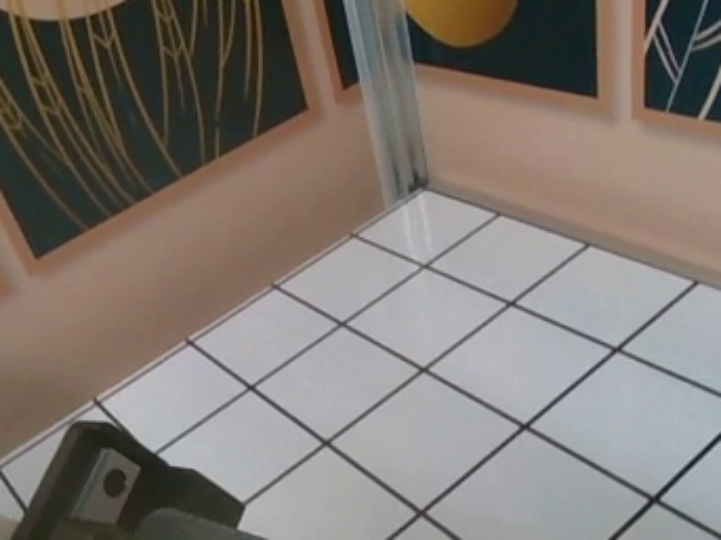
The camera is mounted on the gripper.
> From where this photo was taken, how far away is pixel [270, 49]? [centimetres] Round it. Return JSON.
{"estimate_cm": 80}
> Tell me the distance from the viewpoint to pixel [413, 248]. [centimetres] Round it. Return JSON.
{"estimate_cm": 80}
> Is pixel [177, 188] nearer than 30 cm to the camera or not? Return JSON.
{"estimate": false}
